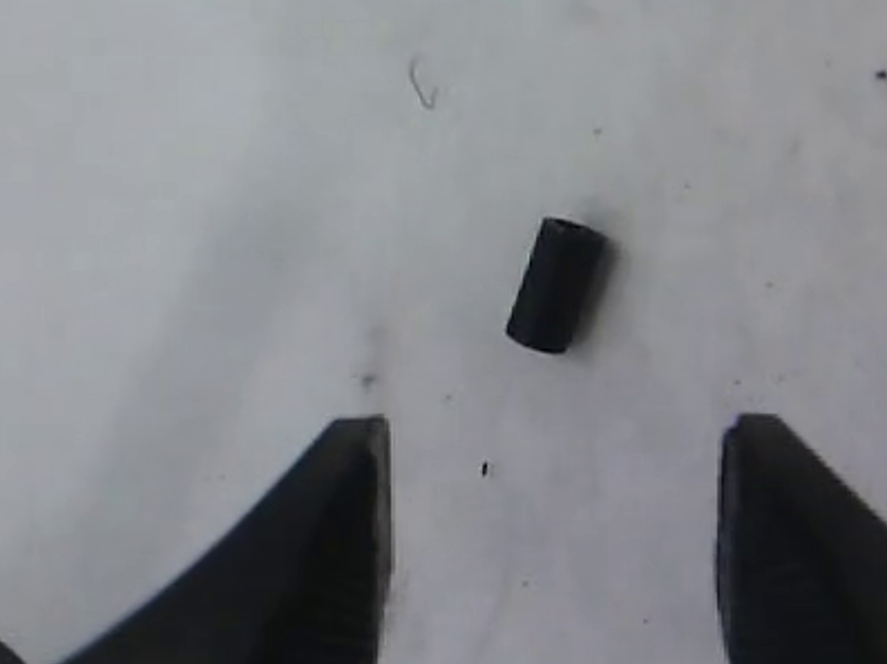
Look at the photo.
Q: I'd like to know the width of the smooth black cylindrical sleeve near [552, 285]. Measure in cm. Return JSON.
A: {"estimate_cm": 1.8}
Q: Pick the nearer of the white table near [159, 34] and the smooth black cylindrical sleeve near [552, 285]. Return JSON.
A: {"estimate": "smooth black cylindrical sleeve"}
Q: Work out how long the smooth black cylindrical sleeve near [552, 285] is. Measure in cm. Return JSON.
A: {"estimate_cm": 3.6}
